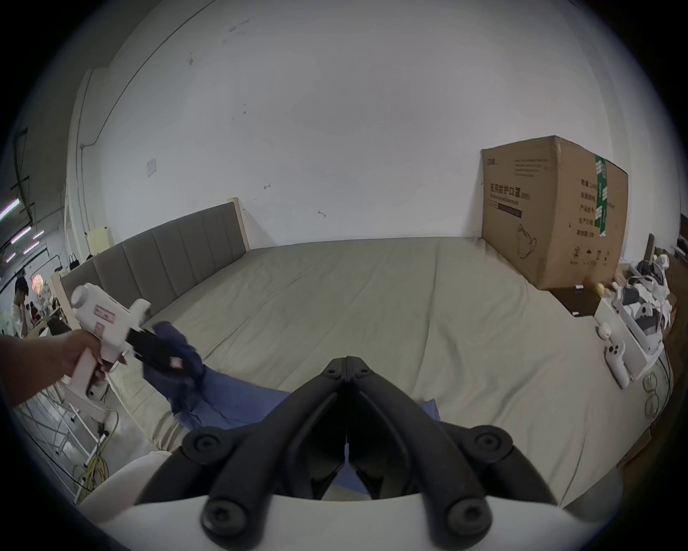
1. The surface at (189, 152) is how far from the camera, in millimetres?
1104 mm or so.
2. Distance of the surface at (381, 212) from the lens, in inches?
Maybe 42.3 in.
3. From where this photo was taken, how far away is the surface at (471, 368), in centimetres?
Approximately 30.9 cm.
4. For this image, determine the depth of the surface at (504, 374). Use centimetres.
The depth is 27.2 cm.
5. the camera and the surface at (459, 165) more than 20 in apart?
Yes
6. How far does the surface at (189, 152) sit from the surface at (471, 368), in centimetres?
I'd say 202.5 cm.
